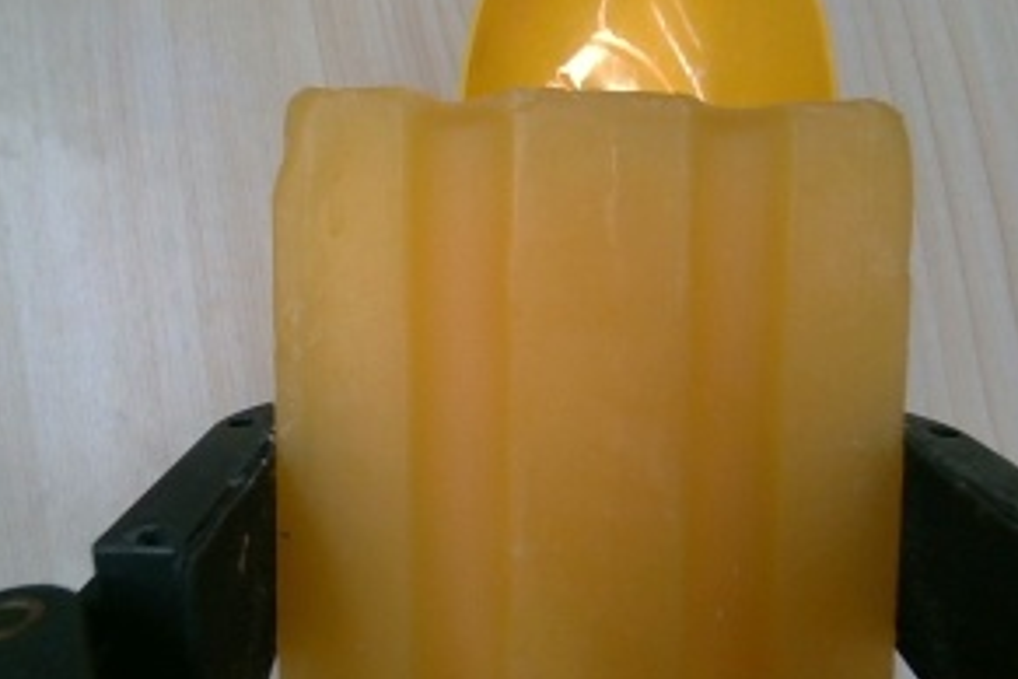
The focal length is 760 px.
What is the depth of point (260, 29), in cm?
19.6
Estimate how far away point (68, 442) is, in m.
0.18
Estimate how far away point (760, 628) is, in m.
0.08
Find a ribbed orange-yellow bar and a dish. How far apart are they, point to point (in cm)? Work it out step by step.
Ribbed orange-yellow bar: at (596, 425), depth: about 7.5 cm
Dish: at (648, 29), depth: about 16.1 cm
Difference in the image plane: about 8.3 cm
Depth difference = 16.1 - 7.5 = 8.6 cm
Distance = sqrt(difference in the image plane^2 + depth difference^2) = sqrt(8.3^2 + 8.6^2) = 12.0 cm
